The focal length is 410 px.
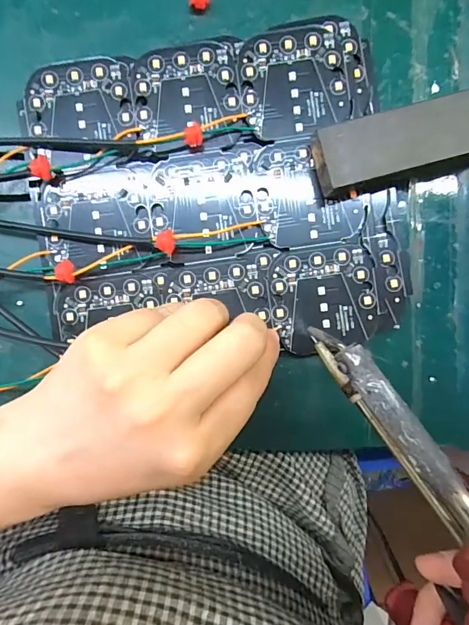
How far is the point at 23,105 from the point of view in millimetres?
206

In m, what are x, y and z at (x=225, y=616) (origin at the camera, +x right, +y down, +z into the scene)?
(-0.004, 0.136, 0.182)

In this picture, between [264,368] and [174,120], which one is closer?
[264,368]

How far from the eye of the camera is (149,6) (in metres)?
0.217

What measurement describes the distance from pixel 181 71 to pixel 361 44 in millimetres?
92

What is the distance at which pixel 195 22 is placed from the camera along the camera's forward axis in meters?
0.216

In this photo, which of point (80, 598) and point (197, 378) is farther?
point (80, 598)

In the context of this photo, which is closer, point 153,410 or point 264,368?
point 153,410

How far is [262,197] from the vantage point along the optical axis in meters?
0.207

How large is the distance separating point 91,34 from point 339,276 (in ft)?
0.605

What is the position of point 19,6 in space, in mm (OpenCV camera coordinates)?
(-114, -163, 217)

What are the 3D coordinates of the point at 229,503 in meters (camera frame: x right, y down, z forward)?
(-0.004, 0.146, 0.310)

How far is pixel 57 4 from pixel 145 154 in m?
0.096

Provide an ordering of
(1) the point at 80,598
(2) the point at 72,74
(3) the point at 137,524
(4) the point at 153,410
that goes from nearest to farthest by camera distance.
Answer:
(4) the point at 153,410 < (1) the point at 80,598 < (2) the point at 72,74 < (3) the point at 137,524

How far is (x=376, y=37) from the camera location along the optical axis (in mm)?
214

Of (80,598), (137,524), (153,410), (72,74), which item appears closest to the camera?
(153,410)

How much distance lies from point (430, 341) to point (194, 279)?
131mm

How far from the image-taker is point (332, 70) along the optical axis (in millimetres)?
205

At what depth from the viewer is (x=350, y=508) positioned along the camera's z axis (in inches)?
14.51

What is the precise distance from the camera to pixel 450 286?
8.65 inches

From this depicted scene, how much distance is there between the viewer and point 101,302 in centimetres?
20.9

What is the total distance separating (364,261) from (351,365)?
0.064 meters

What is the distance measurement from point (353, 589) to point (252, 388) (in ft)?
0.841
